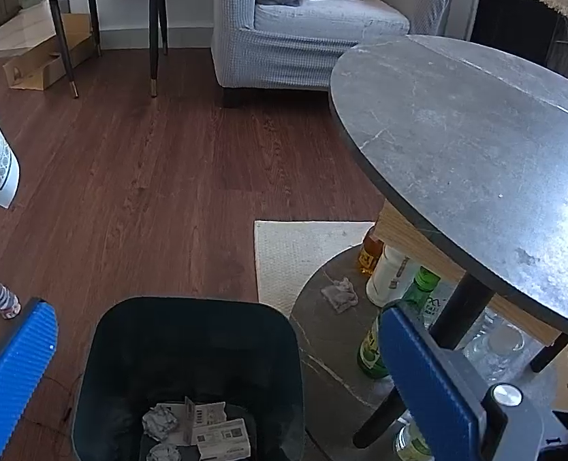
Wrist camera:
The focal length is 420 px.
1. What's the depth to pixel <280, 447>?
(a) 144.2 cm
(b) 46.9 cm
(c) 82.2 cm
b
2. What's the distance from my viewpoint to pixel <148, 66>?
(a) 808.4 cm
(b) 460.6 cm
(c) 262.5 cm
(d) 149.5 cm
d
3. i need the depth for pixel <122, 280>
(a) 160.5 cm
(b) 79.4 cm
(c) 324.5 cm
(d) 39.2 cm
b
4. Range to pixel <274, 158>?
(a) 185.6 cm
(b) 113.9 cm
b
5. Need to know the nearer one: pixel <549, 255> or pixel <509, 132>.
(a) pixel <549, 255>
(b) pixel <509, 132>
a
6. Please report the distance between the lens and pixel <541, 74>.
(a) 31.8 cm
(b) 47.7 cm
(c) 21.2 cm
b
